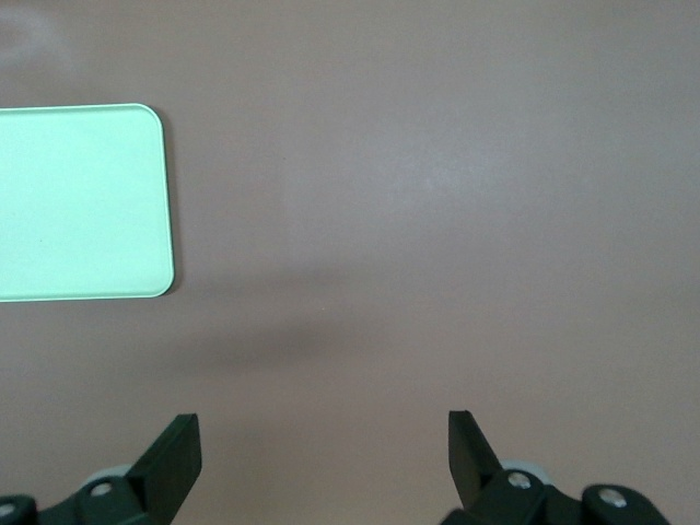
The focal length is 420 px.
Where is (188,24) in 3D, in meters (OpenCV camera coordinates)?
(-0.220, -0.322, 0.563)

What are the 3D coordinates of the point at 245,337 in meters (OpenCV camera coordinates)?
(-0.154, 0.105, 0.607)

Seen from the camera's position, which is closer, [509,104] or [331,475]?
[509,104]

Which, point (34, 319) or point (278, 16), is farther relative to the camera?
point (34, 319)

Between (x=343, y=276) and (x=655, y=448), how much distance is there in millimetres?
520

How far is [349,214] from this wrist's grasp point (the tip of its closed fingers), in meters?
0.441

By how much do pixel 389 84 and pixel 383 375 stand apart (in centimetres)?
40.3

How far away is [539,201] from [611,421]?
0.337 meters

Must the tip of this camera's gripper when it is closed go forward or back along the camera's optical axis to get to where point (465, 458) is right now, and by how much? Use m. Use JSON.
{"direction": "back", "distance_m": 0.038}

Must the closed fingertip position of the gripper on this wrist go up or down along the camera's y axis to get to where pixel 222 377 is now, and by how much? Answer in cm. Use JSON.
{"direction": "down", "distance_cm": 10.6}

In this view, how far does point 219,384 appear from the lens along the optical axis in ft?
2.017

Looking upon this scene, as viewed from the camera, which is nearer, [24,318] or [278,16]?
[278,16]

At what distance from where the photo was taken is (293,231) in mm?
590

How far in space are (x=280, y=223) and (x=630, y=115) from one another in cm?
49.5

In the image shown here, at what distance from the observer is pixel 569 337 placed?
596 mm

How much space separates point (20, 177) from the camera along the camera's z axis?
1.919 feet

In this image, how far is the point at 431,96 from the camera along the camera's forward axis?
56.6 centimetres

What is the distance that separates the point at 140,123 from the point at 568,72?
0.581 meters

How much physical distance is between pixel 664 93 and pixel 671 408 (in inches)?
17.33

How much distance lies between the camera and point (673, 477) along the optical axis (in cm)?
61.5

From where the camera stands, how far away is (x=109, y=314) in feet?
1.994

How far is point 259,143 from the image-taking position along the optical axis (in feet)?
1.896

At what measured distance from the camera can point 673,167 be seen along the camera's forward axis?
568mm

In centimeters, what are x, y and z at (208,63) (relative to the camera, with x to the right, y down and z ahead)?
(-19.5, -27.1, 56.8)

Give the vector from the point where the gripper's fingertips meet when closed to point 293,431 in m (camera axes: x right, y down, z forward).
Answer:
(-0.076, 0.186, 0.456)
